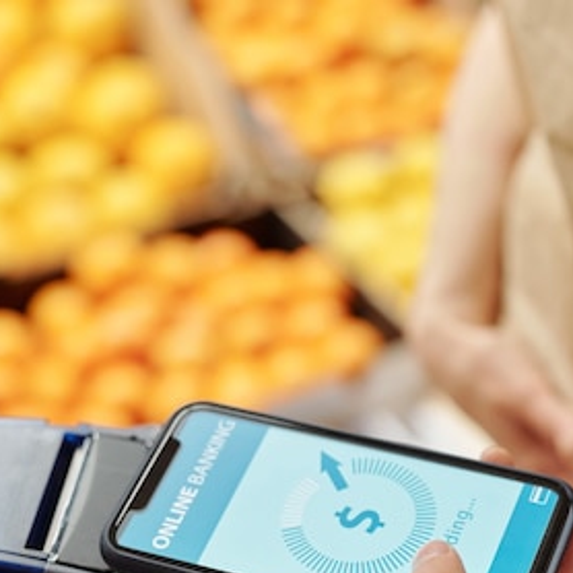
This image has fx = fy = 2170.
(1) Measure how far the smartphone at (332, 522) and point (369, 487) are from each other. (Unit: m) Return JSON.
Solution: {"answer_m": 0.017}
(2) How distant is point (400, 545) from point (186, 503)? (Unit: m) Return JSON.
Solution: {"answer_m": 0.070}
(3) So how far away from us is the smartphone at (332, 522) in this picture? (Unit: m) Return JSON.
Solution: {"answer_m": 0.691}
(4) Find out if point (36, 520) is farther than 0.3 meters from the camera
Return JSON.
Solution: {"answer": true}
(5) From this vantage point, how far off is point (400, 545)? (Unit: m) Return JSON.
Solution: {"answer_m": 0.686}
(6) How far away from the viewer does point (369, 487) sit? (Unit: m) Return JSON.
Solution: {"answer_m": 0.697}
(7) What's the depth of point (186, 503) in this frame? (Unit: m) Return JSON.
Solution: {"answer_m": 0.693}
